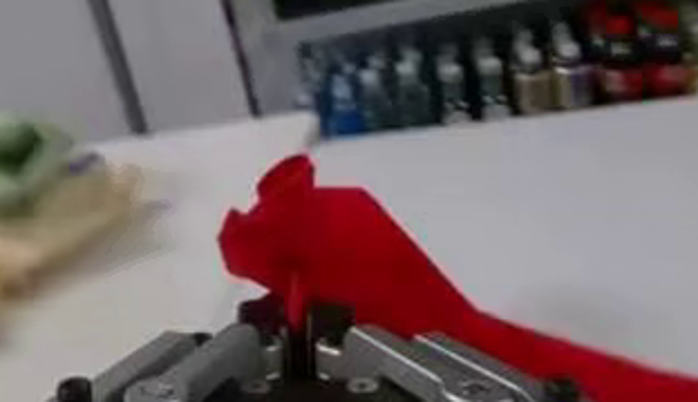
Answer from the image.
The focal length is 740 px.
Q: Is the point at (506, 240) nearer the camera than the point at (464, 159), or is it the reverse?
A: the point at (506, 240)
Q: Say the depth of the point at (627, 97). (in cm)
A: approximately 141.2 cm
Q: Distance from camera: which is greater, the point at (323, 72) or the point at (88, 253)?
A: the point at (323, 72)
Q: I'm wondering how far the point at (88, 253) is from the point at (506, 240). (in cm)
A: approximately 32.3 cm
Q: Need depth of the point at (681, 371) from the camera. (in cm)
A: approximately 36.1 cm
Q: Estimate the distance between the camera and the point at (475, 94). (in cm)
A: approximately 148.2 cm
